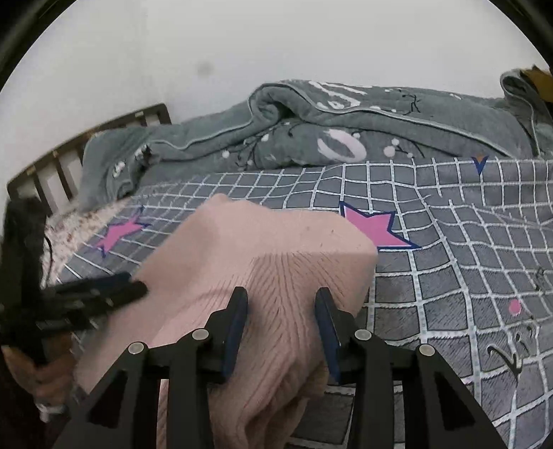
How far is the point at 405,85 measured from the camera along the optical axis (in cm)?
52.3

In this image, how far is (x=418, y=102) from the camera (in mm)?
344

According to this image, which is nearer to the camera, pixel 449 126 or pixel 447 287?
pixel 447 287

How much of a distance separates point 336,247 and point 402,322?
0.08 meters

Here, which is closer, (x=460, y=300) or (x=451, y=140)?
(x=460, y=300)

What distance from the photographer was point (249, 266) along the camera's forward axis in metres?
0.15

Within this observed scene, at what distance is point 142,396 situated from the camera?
0.140ft

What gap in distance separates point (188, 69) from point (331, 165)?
977 mm

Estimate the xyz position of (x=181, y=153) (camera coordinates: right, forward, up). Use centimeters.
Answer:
(-25.5, 53.1, 19.4)

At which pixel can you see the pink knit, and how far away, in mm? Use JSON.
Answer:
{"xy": [277, 265], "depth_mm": 142}

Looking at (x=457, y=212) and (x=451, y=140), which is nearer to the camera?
(x=457, y=212)

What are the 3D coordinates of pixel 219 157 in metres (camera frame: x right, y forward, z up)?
(-0.138, 0.505, 0.163)

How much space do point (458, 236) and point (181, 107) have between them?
1.26m

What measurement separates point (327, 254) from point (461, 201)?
27.2 cm

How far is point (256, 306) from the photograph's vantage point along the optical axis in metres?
0.11

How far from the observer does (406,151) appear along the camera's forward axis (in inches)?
13.16

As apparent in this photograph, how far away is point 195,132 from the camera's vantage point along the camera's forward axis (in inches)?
21.91

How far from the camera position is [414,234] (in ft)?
0.72
